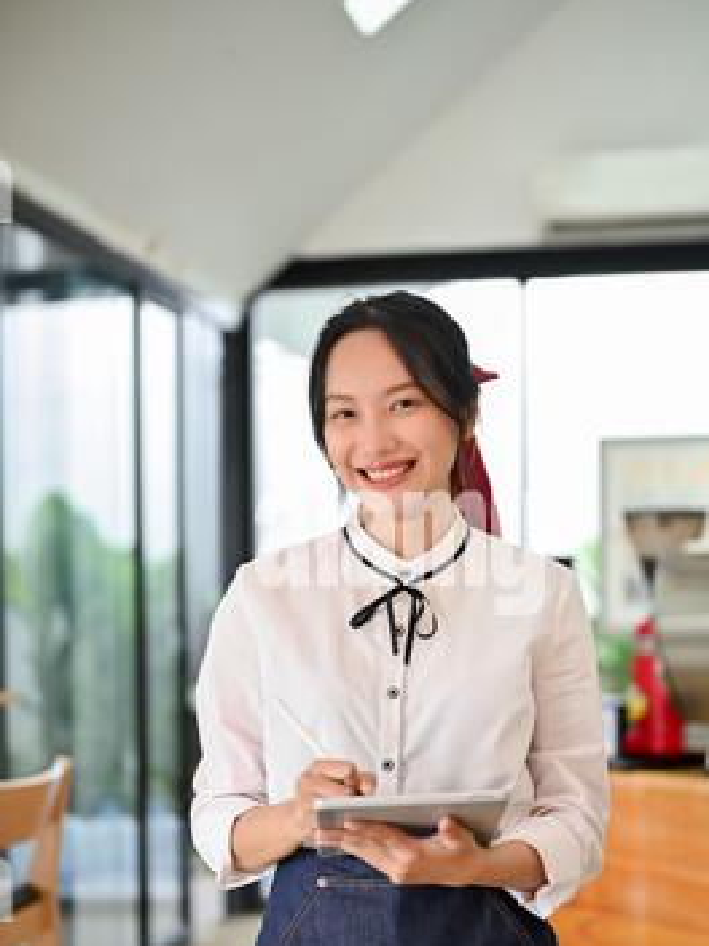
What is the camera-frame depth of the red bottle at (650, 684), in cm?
226.2
